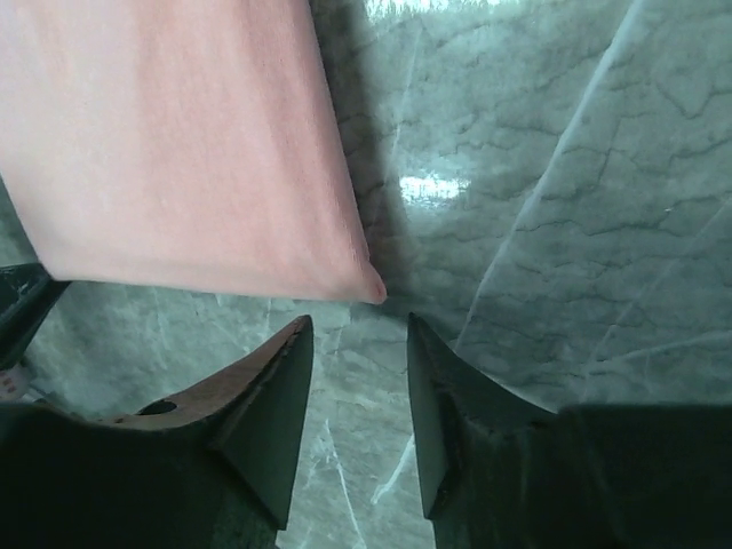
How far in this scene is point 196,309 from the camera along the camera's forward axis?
226 mm

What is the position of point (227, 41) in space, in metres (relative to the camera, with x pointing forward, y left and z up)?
(0.117, 0.039, 0.061)

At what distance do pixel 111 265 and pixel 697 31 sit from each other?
226mm

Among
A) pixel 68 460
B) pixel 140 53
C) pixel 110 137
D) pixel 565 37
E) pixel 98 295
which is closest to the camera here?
pixel 68 460

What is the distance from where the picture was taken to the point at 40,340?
0.403 metres

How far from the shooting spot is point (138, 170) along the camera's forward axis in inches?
6.39

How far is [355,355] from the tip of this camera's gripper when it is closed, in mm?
28

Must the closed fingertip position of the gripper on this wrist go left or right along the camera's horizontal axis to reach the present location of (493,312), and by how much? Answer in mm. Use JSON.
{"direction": "right", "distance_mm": 40}

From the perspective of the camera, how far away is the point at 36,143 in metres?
0.203

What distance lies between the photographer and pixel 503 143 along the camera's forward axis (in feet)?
0.360

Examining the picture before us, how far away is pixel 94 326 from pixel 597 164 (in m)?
0.335

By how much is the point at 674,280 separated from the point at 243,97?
11.8 centimetres

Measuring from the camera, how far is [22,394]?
0.467 metres

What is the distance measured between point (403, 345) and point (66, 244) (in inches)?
7.35

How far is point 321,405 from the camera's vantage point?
0.201 metres

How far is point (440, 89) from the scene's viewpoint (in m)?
0.112

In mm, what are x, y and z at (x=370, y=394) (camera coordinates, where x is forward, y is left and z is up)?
(179, 2, -49)

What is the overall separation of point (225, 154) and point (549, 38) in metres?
0.093

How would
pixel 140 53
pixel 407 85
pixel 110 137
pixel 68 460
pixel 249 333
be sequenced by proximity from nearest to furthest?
pixel 68 460 → pixel 407 85 → pixel 140 53 → pixel 110 137 → pixel 249 333

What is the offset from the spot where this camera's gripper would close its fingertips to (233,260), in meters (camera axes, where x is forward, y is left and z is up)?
(0.007, 0.044, 0.023)

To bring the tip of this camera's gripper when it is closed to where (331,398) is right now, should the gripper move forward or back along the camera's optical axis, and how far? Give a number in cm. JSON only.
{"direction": "forward", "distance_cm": 4.6}

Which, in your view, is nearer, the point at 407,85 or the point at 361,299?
the point at 407,85

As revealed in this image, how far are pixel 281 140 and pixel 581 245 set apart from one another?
83 millimetres

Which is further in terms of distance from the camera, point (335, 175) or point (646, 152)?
point (335, 175)

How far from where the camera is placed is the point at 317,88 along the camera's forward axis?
0.380 feet

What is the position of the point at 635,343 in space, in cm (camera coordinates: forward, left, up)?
(11.3, -6.6, -1.8)

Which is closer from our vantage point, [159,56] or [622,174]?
[622,174]
